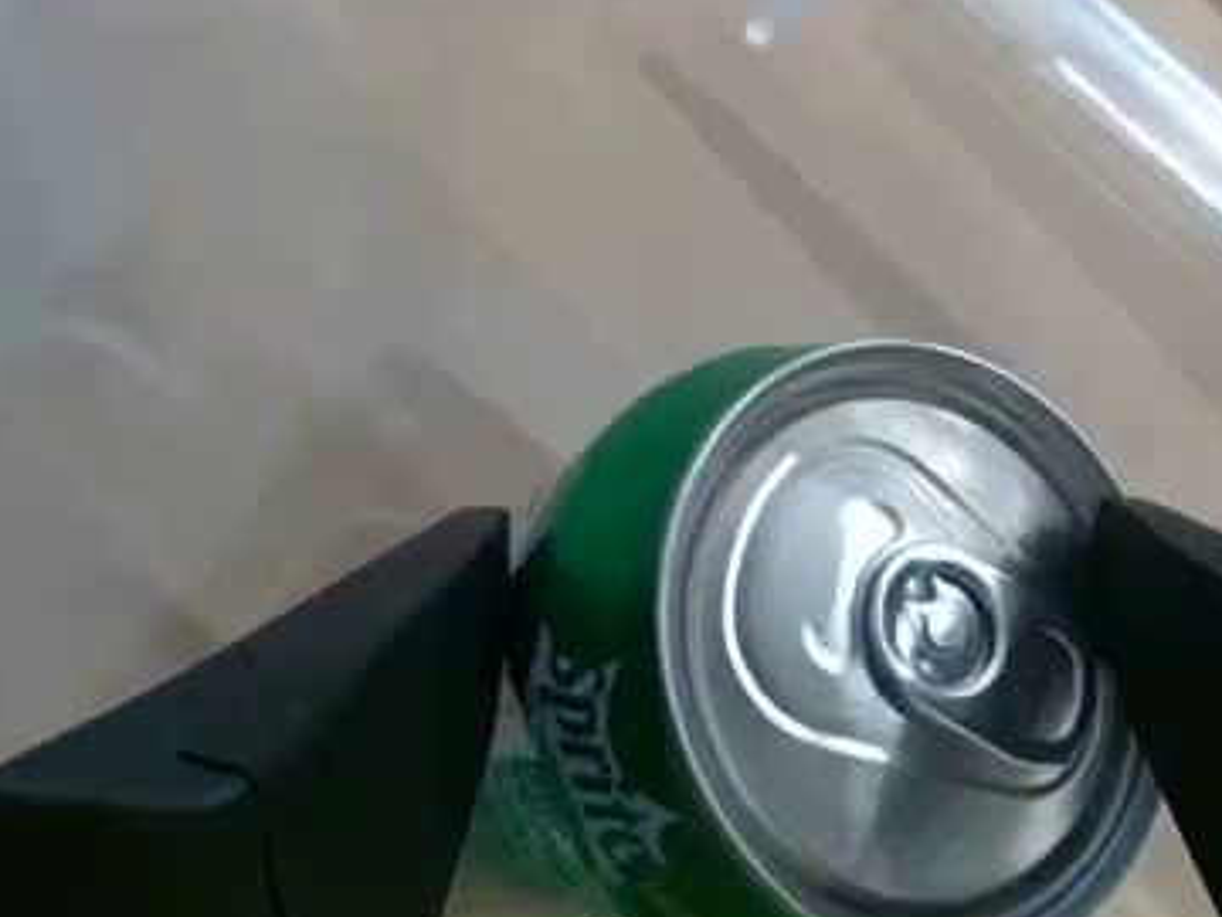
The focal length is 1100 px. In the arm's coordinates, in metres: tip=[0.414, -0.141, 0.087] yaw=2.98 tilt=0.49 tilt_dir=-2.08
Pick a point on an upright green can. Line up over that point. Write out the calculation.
Upright green can: pixel (816, 646)
Going straight down, the gripper lands at: (818, 547)
Gap right in the picture ≈ -0.004 m
Gap up in the picture ≈ -0.007 m
Picture right, in the arm's axes = (cos(yaw), sin(yaw)) = (cos(2.98), sin(2.98)) = (-0.987, 0.161)
Picture up, in the arm's axes = (-sin(yaw), cos(yaw)) = (-0.161, -0.987)
Move = gap right × picture right + gap up × picture up = -0.004 × (-0.987, 0.161) + (-0.007) × (-0.161, -0.987) = (0.005, 0.006) m
Goal = tip + move = (0.414, -0.141) + (0.005, 0.006) = (0.419, -0.135) m
Distance to move = √(0.005² + 0.006²) = 0.008 m
Lined up before the move (within 0.02 m)? 0.008 < 0.02, so yes
